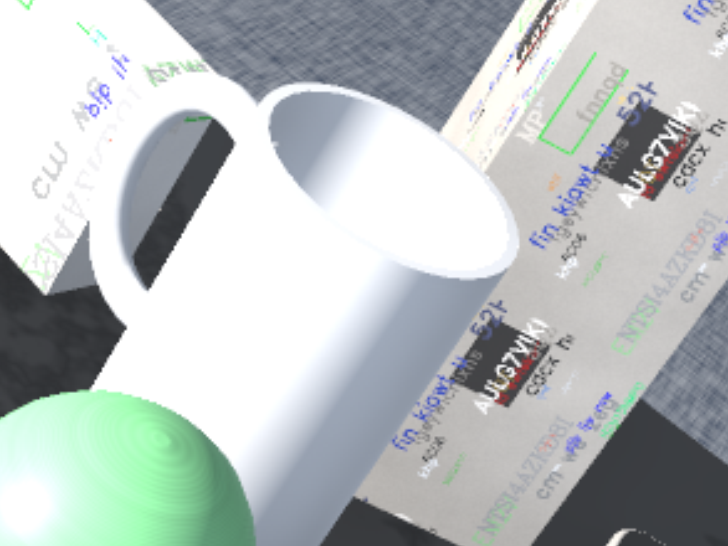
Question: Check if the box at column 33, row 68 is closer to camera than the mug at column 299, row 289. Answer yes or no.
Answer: no

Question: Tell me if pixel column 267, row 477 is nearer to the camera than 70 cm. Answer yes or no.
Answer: yes

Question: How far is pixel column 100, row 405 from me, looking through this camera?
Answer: about 45.9 cm

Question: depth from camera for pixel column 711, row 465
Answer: about 68.9 cm

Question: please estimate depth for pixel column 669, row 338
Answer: about 55.4 cm

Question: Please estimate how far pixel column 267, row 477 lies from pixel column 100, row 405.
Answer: about 6.6 cm

